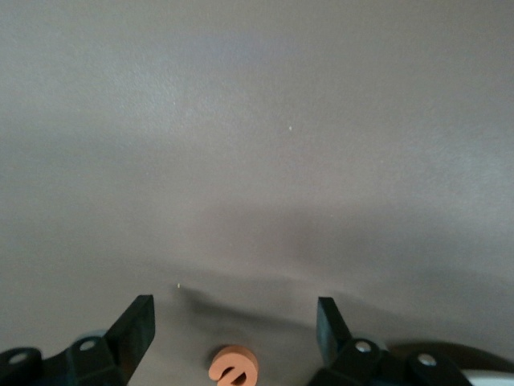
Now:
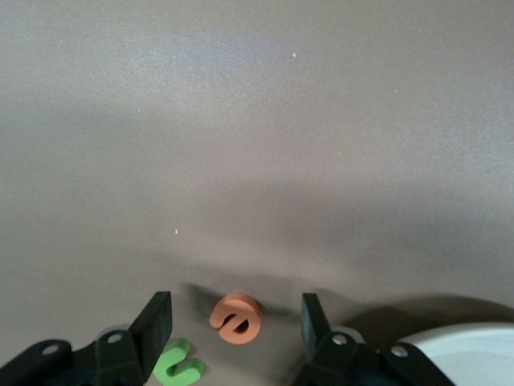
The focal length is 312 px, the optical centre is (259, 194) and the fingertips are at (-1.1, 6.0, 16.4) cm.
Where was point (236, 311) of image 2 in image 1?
[234, 364]
